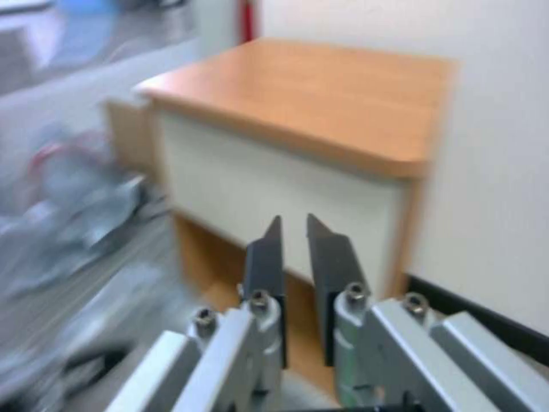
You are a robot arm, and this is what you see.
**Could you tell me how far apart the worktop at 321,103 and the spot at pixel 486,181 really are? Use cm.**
around 42.5 centimetres

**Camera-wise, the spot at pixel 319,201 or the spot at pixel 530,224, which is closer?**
the spot at pixel 319,201

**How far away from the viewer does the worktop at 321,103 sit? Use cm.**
around 35.1 centimetres

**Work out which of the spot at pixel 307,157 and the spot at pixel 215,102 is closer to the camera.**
the spot at pixel 307,157

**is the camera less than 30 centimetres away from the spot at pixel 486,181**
no

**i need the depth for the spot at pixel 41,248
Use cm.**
around 74.3 centimetres

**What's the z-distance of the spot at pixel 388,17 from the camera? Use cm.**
around 53.6 centimetres

